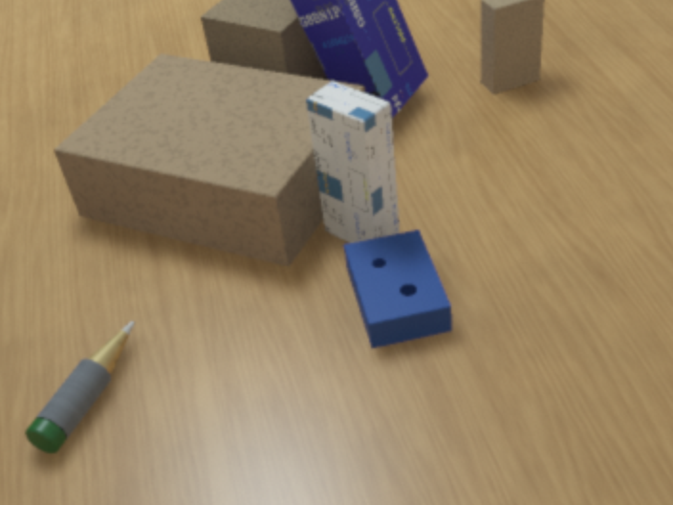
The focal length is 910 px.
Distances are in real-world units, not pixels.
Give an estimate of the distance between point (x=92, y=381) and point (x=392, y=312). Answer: approx. 16 cm
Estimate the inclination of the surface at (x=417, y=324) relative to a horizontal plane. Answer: approx. 89 degrees
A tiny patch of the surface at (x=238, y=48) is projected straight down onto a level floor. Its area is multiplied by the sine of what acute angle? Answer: approx. 0 degrees
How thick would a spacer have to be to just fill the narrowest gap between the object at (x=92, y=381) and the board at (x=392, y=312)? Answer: approx. 12 cm
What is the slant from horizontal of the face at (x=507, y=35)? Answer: approx. 90 degrees
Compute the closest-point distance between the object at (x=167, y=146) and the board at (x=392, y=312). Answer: approx. 3 cm
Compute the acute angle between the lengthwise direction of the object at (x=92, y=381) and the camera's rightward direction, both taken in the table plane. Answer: approx. 67 degrees
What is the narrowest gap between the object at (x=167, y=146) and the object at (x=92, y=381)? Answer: approx. 8 cm
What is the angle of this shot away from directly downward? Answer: approx. 50 degrees
